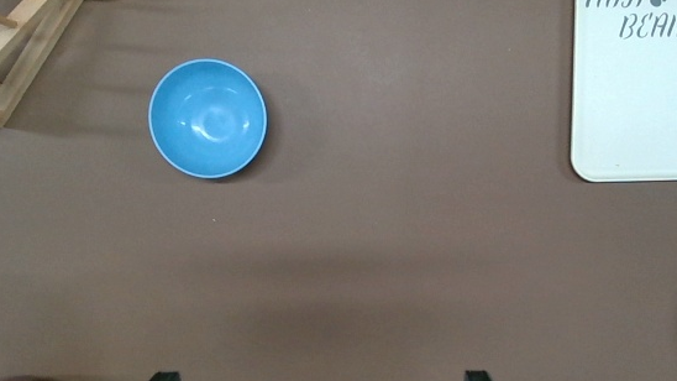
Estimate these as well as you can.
How broad is the blue bowl at (x=206, y=114)? Tell me briefly.
133 mm
Estimate how far from the lens the blue bowl at (x=206, y=114) is. Tell me briefly.
579 mm or so.
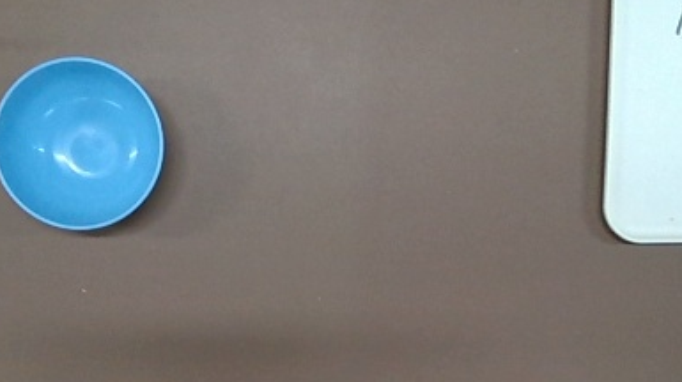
Estimate how far from the lens the blue bowl at (x=75, y=133) is. Tell me briefly.
569 mm or so.
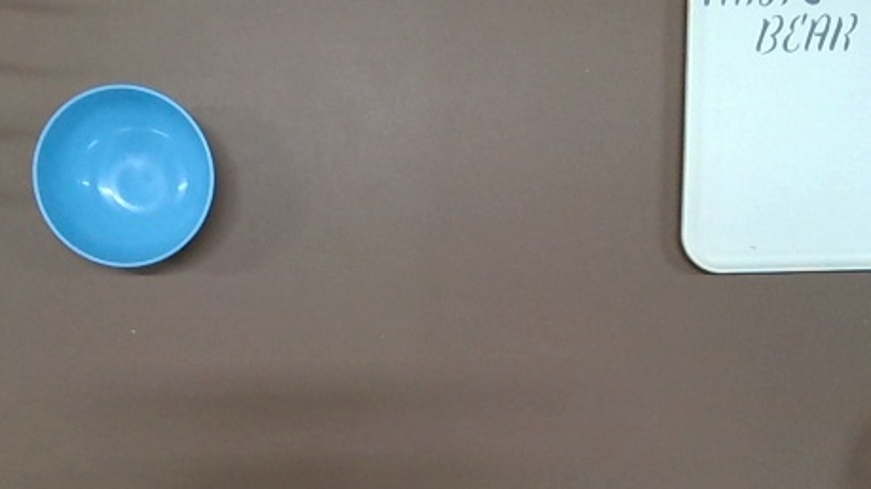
Estimate how far from the lens the blue bowl at (x=122, y=169) is. Tell me briefly.
578 mm or so.
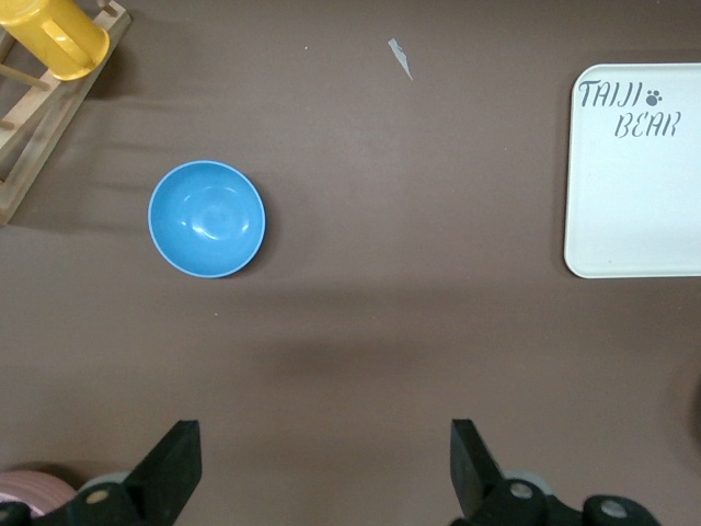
Estimate how far from the lens the blue bowl at (x=205, y=208) is. Tell me briefly.
519 mm or so.
